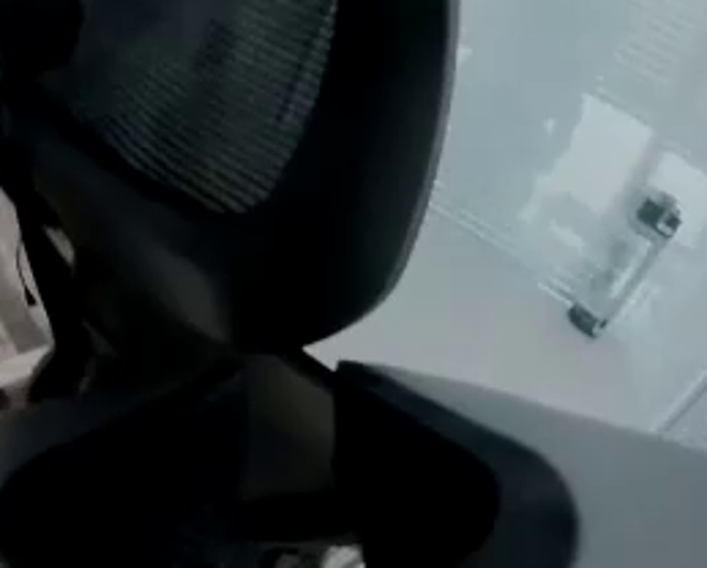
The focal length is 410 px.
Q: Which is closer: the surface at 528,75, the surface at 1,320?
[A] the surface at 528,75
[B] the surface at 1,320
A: [A] the surface at 528,75
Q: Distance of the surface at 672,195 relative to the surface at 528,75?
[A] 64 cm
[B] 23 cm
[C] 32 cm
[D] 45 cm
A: [C] 32 cm
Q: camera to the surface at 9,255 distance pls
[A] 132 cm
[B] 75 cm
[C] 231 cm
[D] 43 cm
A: [A] 132 cm
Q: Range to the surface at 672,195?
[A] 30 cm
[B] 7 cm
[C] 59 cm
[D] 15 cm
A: [C] 59 cm
